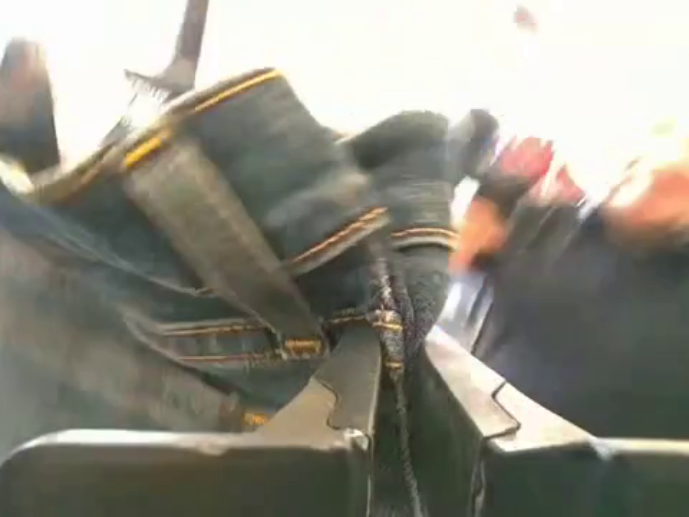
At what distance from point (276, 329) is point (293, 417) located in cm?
5.4

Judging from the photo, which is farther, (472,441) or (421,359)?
(421,359)

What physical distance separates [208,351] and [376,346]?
57 millimetres

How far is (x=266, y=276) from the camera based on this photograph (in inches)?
4.29

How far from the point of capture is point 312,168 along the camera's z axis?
0.351 feet

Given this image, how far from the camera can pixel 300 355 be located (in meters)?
0.115

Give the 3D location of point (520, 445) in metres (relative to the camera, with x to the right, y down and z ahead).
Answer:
(0.021, 0.022, 0.054)

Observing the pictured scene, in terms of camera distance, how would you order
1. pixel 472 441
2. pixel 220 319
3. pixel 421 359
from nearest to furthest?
pixel 472 441 → pixel 421 359 → pixel 220 319

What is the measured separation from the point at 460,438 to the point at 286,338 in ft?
0.196

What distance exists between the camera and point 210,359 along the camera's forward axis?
0.126 m

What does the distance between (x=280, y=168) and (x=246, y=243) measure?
19 millimetres

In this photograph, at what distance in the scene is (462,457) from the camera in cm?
6.3

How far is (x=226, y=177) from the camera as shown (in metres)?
0.105

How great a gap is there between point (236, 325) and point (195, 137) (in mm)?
48

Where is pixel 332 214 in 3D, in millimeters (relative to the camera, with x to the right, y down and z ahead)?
(-3, -10, 104)

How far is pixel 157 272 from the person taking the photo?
0.122m

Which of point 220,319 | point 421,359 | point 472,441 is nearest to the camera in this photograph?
point 472,441

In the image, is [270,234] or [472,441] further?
[270,234]

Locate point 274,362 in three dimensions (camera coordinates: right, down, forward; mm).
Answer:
(-18, 27, 120)

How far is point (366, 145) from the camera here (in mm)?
113

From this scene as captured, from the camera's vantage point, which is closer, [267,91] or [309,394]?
[309,394]

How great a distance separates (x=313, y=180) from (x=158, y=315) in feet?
0.201

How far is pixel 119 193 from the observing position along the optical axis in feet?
0.360
